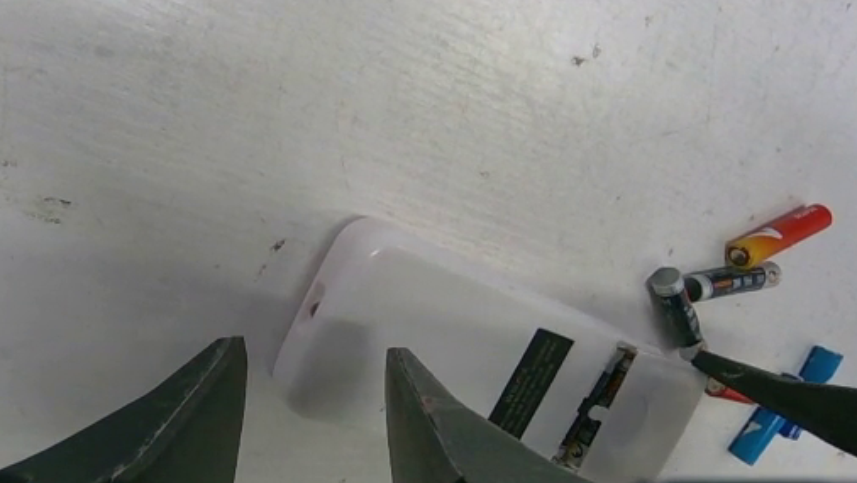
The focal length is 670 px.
* **the small dark label at pixel (536, 371) left-right relation to gripper:** right
* **approach-axis distance from fingertips to the small dark label at pixel (536, 371):** 0.022 meters
